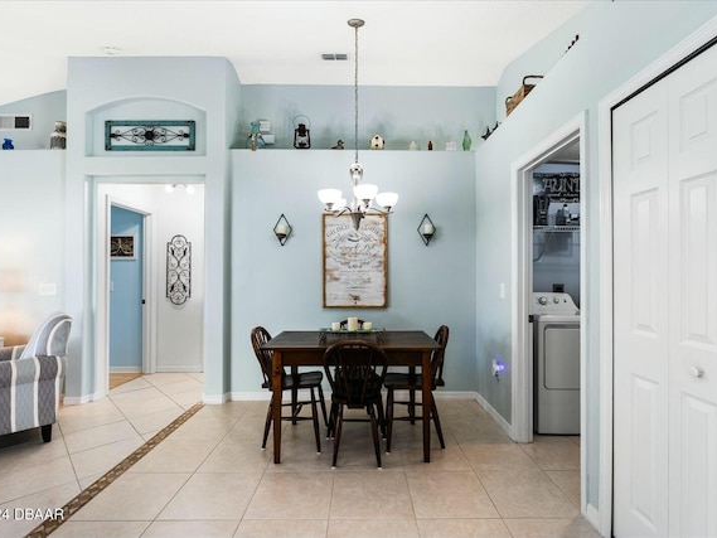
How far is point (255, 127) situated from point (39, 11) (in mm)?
1947

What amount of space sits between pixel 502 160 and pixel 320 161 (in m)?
1.83

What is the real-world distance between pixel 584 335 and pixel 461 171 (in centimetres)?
263

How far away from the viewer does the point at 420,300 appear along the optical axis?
4531 mm

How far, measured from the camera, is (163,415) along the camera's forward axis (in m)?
4.08

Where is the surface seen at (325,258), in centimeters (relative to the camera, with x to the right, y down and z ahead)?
(-34, -11, 452)

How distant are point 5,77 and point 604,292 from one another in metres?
5.66

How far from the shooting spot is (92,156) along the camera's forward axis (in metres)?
4.47

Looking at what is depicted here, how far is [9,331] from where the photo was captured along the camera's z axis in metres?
4.48

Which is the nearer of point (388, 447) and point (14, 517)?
point (14, 517)

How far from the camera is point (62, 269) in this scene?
4493 mm

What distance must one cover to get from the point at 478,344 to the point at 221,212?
116 inches

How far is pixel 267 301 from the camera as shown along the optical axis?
4523 millimetres

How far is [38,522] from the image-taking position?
2287mm

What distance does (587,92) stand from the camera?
90.6 inches

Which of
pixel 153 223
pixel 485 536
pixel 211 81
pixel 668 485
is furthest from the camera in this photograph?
pixel 153 223

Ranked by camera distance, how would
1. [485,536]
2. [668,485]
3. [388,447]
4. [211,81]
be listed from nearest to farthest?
[668,485]
[485,536]
[388,447]
[211,81]

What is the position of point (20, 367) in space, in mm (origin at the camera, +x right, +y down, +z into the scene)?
(-2455, 715, 3201)

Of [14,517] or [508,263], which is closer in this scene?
[14,517]

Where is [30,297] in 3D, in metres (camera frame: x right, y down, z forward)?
(-3.33, 0.30, 4.48)

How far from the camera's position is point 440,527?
2209 millimetres

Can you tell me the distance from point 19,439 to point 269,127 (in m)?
3.63

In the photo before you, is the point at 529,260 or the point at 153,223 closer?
the point at 529,260
